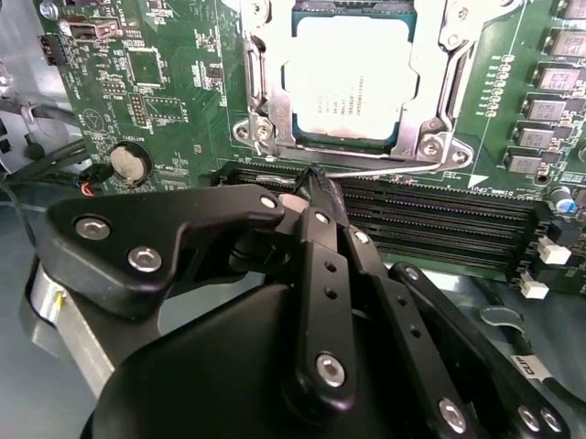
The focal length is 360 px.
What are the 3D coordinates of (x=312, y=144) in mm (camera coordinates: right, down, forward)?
(9, -31, 157)

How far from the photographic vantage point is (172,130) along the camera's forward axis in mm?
180

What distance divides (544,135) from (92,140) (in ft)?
0.696

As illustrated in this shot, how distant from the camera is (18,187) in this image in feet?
0.804

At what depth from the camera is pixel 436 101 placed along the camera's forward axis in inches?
5.24

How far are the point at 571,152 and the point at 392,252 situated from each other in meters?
0.084

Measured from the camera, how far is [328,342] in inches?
2.75

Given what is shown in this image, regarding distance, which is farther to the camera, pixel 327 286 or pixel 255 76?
pixel 255 76

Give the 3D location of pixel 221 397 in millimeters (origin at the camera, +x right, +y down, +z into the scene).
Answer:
(-12, 30, 60)

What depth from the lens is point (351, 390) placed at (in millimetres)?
63

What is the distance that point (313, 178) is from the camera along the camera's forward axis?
150 millimetres

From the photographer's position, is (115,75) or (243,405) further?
(115,75)

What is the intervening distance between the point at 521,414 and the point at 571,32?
0.111 m

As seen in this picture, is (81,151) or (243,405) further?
(81,151)

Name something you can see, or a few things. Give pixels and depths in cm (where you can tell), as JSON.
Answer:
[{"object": "thin wire socket lever", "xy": [394, 168]}, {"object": "metal retention bracket", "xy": [439, 101], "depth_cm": 13.2}, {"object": "coin battery", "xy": [129, 164], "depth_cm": 19.3}, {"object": "cpu", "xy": [352, 77], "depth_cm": 13.4}]

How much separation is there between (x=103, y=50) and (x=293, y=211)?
122mm

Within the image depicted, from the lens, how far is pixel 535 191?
148mm

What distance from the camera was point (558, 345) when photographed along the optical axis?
0.494 feet
